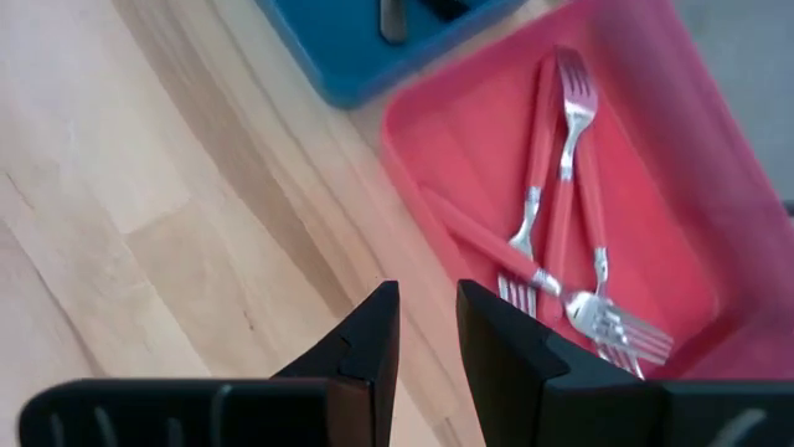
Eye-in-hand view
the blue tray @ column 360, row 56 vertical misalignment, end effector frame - Up by 67 mm.
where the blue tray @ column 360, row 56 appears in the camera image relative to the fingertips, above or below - Above.
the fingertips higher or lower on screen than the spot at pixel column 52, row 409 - Higher.
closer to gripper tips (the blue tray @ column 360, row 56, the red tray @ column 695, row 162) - The blue tray.
